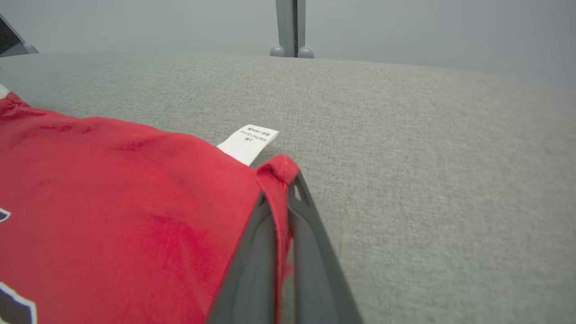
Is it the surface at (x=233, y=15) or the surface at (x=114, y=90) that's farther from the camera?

The surface at (x=233, y=15).

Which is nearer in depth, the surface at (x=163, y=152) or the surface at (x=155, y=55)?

The surface at (x=163, y=152).

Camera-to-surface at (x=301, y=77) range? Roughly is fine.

23 centimeters.

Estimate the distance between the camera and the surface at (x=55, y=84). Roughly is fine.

25 centimeters.

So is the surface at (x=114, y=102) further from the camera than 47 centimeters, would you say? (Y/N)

N.

